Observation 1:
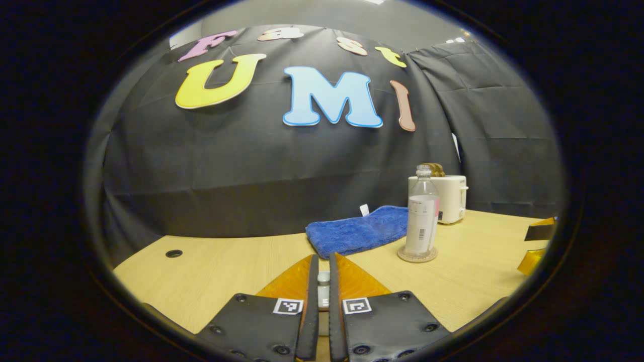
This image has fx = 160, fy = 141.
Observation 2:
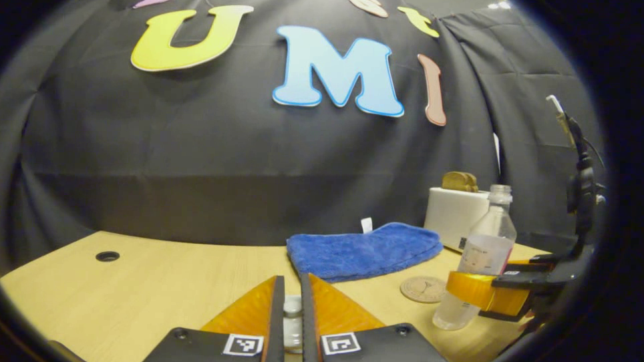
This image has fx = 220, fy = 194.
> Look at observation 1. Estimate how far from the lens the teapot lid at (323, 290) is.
I'd say 0.082 m.
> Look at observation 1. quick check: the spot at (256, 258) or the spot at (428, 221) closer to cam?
The nearer one is the spot at (428, 221).
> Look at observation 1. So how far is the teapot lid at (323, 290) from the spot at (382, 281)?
They're about 0.201 m apart.
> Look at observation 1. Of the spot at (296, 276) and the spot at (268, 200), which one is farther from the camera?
The spot at (268, 200) is the farther one.
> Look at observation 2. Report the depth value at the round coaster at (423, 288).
Roughly 0.286 m from the viewpoint.
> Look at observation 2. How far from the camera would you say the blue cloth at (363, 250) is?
Its depth is about 0.422 m.
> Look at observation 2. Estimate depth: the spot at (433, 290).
The spot at (433, 290) sits about 0.274 m away.
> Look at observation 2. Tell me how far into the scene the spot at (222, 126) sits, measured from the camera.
0.432 m from the camera.
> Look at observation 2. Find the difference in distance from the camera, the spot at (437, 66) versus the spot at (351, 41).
0.110 m more distance.
